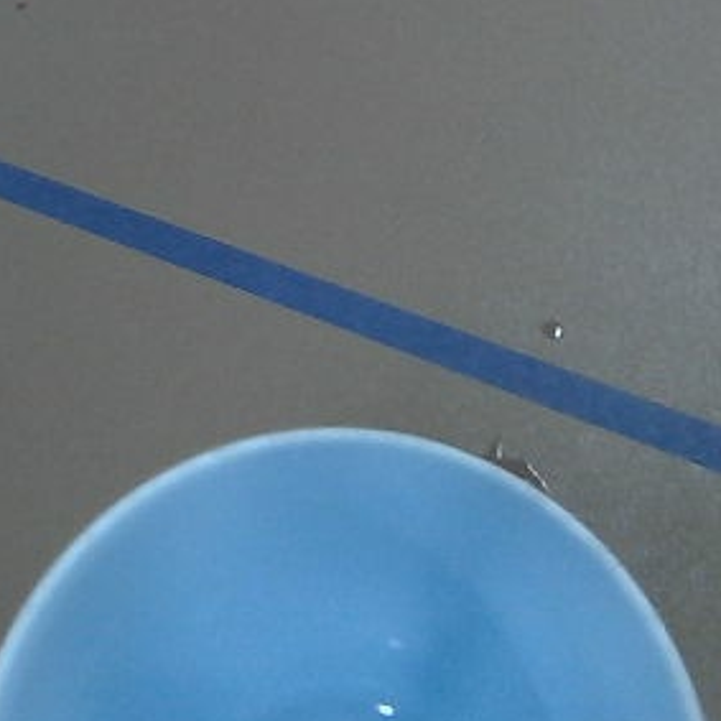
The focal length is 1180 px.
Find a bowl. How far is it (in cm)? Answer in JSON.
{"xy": [332, 638], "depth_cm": 17.1}
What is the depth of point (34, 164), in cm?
28.8
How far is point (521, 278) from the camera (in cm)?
25.6
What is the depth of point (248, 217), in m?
0.27
